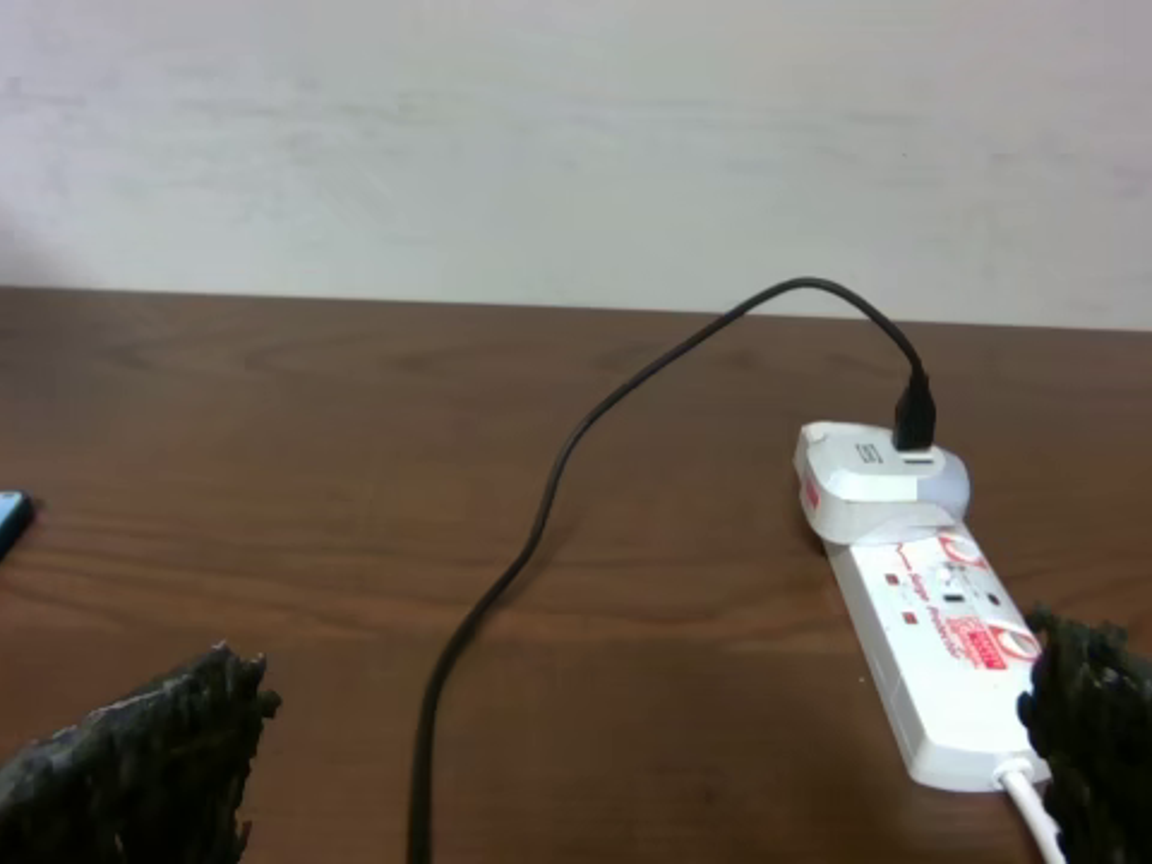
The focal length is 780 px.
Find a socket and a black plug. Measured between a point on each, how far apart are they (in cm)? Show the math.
Socket: at (932, 627), depth ≈ 30.2 cm
Black plug: at (913, 433), depth ≈ 34.4 cm
Gap in the image plane ≈ 7.6 cm
Depth gap = 34.4 - 30.2 = 4.2 cm
Total distance = √(gap in the image plane² + depth gap²) = √(7.6² + 4.2²) = 8.7 cm
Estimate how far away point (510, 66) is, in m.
0.53
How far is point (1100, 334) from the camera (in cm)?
62.1
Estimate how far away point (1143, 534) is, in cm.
39.9
